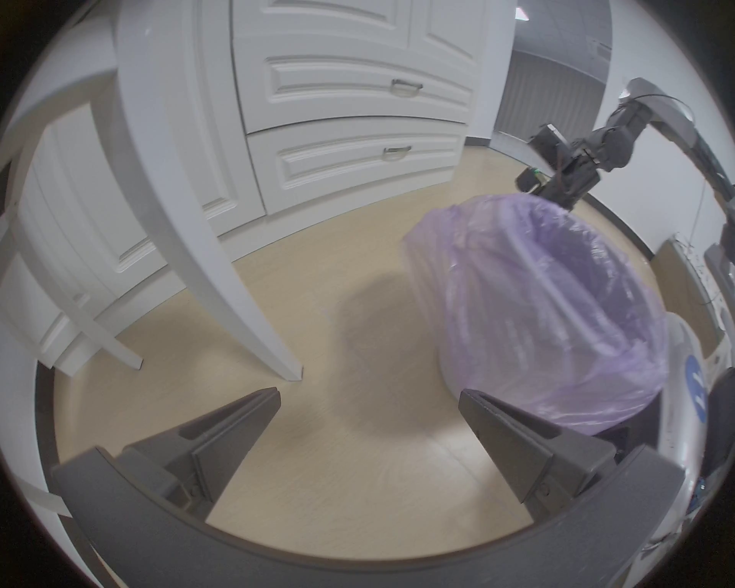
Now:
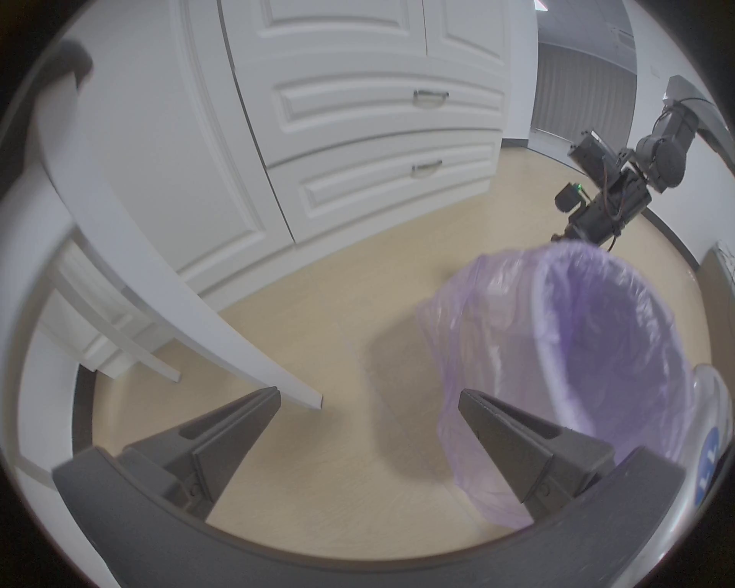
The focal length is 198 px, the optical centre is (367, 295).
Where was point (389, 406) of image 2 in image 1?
[371, 367]
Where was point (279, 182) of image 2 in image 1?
[257, 151]
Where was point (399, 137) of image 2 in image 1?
[374, 120]
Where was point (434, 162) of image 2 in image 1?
[404, 147]
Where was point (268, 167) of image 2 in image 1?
[248, 134]
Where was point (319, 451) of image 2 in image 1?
[302, 421]
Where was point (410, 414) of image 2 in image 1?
[392, 373]
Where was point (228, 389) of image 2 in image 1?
[197, 368]
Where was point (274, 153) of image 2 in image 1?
[256, 122]
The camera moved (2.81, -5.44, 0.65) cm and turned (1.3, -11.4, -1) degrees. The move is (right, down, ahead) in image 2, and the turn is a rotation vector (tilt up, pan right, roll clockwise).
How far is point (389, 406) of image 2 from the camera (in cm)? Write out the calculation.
In image 1: (371, 367)
Lens distortion: too large to triangulate
Depth ≈ 29.0 cm
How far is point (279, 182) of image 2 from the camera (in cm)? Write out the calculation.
In image 1: (257, 151)
Lens distortion: too large to triangulate
Depth ≈ 33.4 cm
